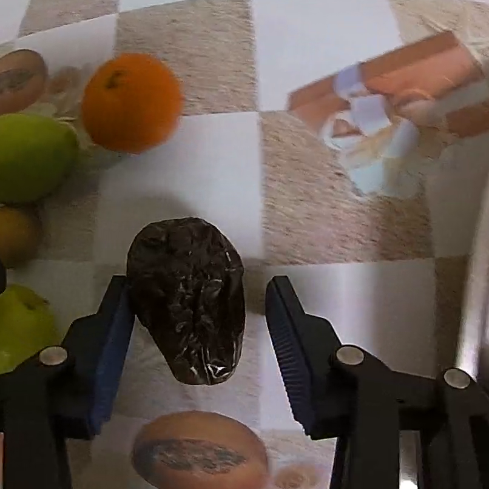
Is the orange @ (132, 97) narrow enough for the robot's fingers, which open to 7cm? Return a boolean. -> true
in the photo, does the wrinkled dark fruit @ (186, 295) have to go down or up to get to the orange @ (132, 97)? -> up
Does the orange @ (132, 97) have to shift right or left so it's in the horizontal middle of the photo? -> right
